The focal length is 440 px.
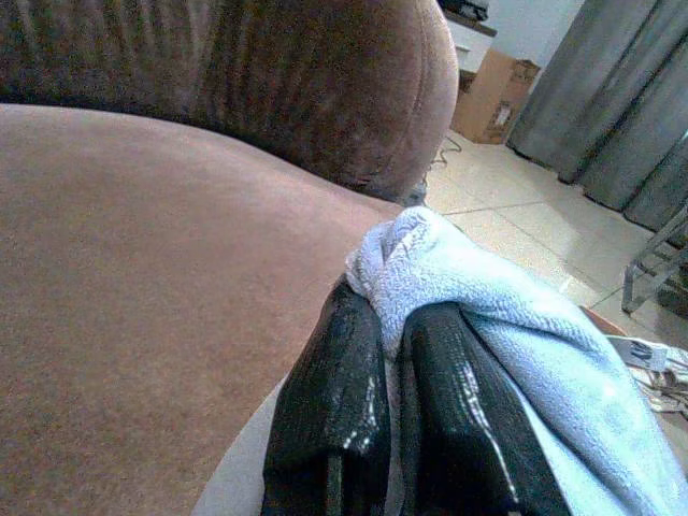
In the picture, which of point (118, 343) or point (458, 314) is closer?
point (458, 314)

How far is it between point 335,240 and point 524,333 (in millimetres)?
339

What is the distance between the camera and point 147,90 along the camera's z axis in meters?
0.550

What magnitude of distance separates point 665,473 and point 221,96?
23.95 inches

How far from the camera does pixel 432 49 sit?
533 millimetres

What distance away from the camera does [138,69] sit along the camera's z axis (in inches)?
20.97

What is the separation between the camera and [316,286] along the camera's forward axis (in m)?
0.349

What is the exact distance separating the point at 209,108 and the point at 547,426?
60.4cm

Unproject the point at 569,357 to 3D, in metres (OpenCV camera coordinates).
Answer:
(0.044, 0.020, 0.086)

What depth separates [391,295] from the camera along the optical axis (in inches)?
3.17

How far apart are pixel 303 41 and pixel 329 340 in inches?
21.91

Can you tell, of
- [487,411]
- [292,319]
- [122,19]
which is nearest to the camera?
[487,411]

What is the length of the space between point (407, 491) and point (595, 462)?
0.122 feet

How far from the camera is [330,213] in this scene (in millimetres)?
465

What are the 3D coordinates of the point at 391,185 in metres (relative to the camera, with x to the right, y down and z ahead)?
(0.062, -0.099, 0.595)

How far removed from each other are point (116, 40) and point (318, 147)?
0.267 meters

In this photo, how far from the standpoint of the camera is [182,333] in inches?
10.41

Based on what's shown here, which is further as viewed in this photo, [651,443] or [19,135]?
[19,135]

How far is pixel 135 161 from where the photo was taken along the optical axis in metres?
0.415

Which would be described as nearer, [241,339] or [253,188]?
[241,339]

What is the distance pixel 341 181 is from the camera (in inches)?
22.98

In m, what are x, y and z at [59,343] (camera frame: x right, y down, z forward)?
(-0.153, 0.046, 0.231)

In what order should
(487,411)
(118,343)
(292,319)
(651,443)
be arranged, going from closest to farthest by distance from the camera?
(487,411)
(651,443)
(118,343)
(292,319)
